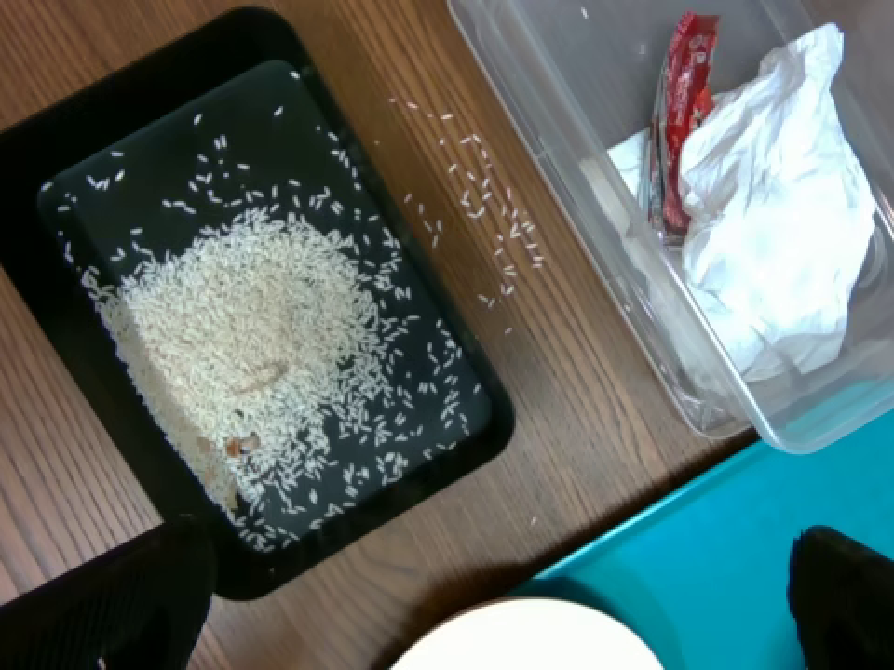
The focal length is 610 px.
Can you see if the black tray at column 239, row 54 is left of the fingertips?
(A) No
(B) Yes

(B)

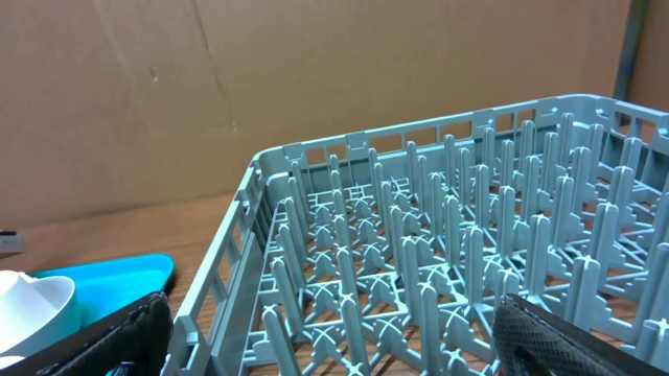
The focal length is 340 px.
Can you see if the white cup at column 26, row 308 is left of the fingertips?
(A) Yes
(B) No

(A)

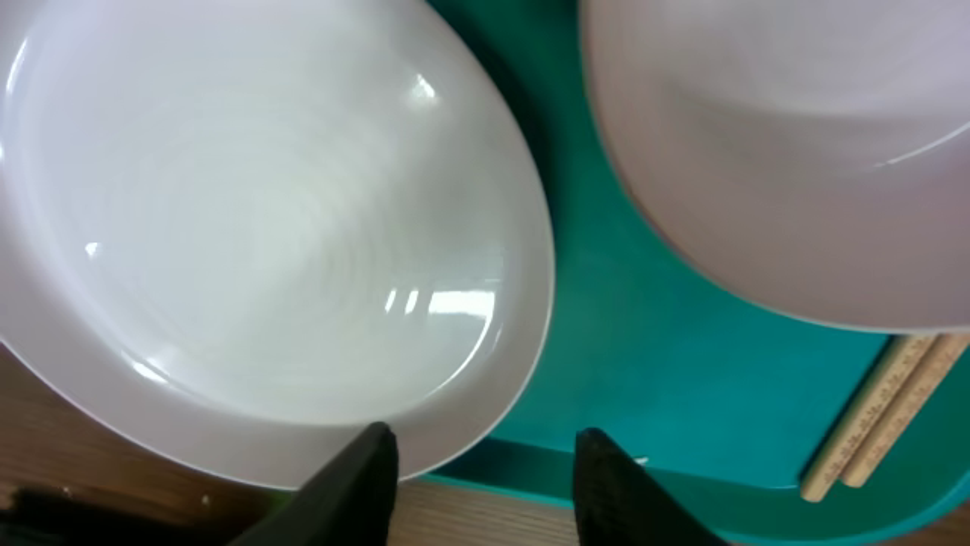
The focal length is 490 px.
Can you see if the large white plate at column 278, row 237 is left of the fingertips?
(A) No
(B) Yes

(B)

